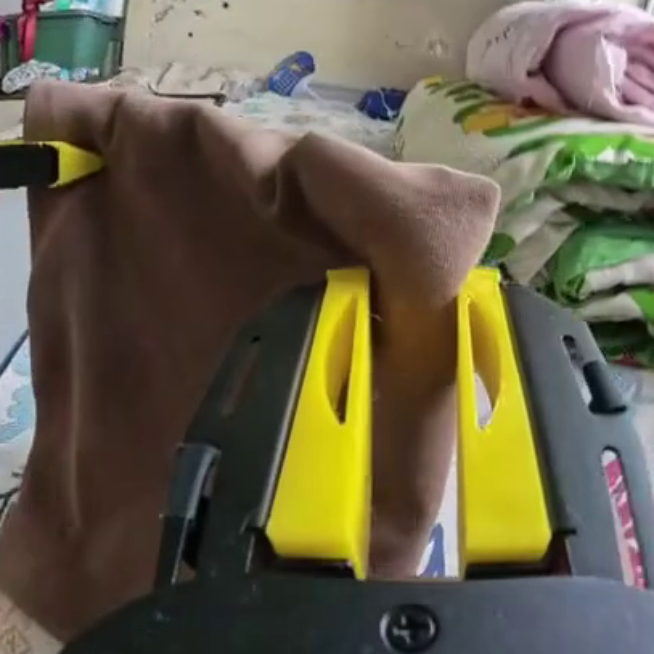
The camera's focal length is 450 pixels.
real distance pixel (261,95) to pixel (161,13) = 36.9 inches
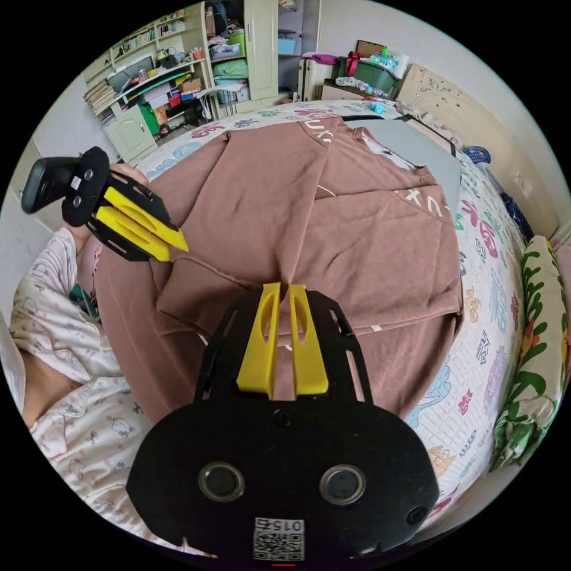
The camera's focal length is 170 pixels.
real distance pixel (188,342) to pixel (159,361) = 2.5 inches
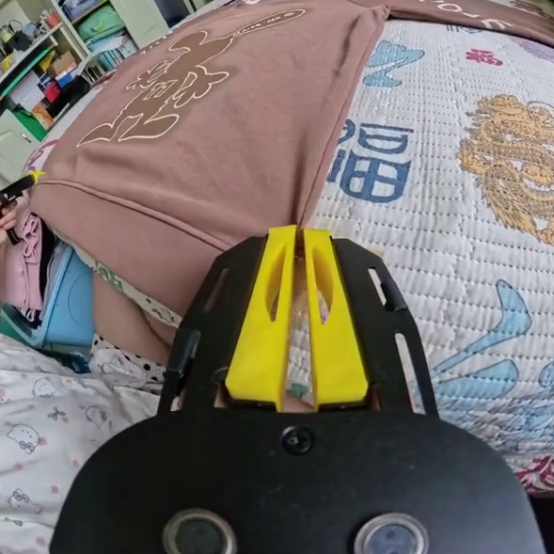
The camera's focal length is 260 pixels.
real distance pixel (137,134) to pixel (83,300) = 32.0 inches
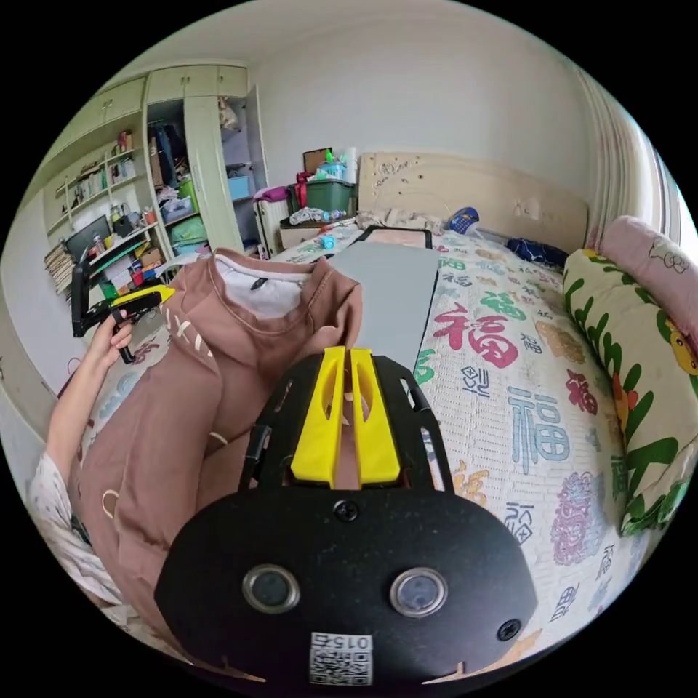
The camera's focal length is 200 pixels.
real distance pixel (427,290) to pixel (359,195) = 74.0 inches
